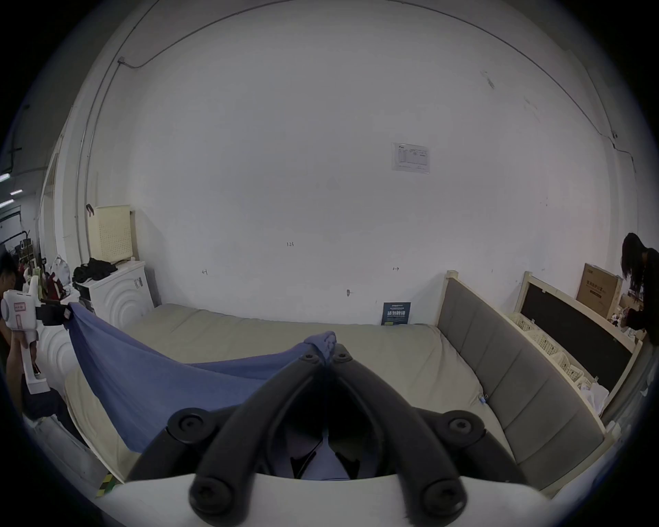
Query: What's the depth to pixel [200, 279]?
A. 2614 mm B. 552 mm C. 1201 mm
Result: C. 1201 mm
Query: Taking depth into account, what's the distance between pixel [290, 318] and pixel [277, 128]?
A. 1869 mm B. 1173 mm C. 2980 mm D. 736 mm
Result: B. 1173 mm
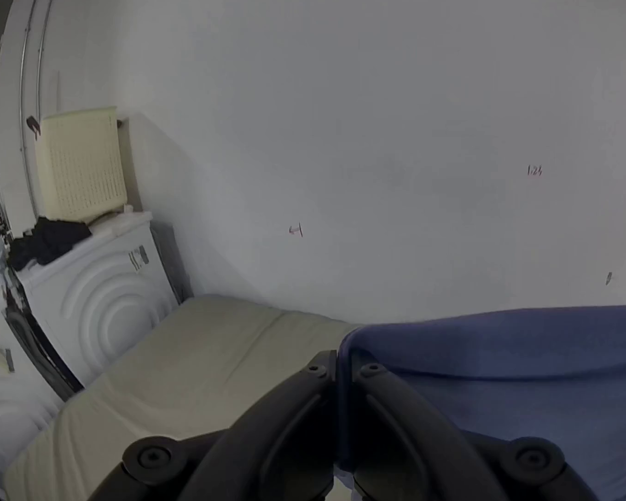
Query: What's the depth to pixel [414, 373]?
A. 90 mm B. 127 mm
Result: B. 127 mm
Query: Taking depth into account, what's the distance between pixel [414, 373] and pixel [286, 317]?
A. 1169 mm B. 720 mm
Result: B. 720 mm
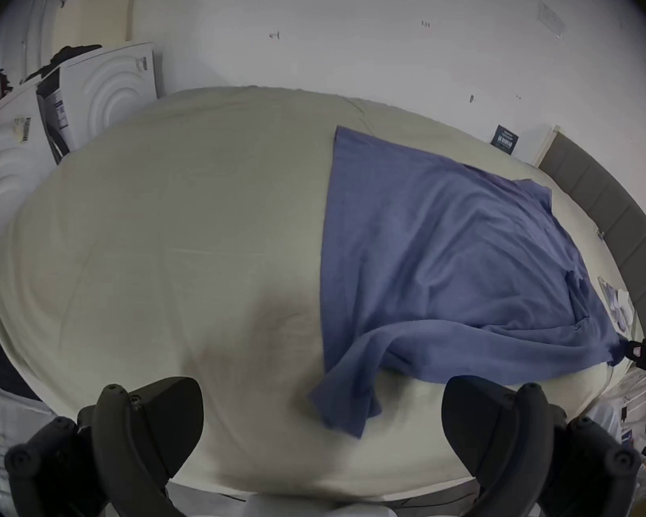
Query: What's the depth to pixel [313, 254]?
A. 406 mm B. 215 mm
Result: B. 215 mm
Query: Taking depth into account, what's the distance between pixel [508, 151] and pixel [313, 254]?
A. 1067 mm B. 1697 mm C. 671 mm
Result: A. 1067 mm
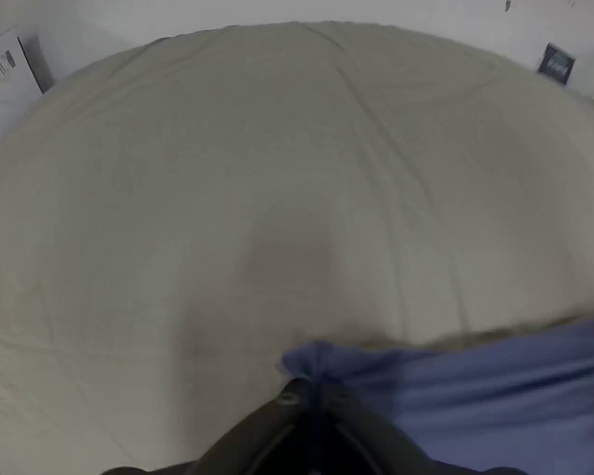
Query: What's the depth to pixel [367, 333]?
A. 27 mm B. 59 mm C. 128 mm
Result: C. 128 mm
Query: Taking depth into account, what's the distance between pixel [102, 162] and pixel [375, 185]?
A. 250 mm B. 515 mm C. 121 mm
Result: A. 250 mm
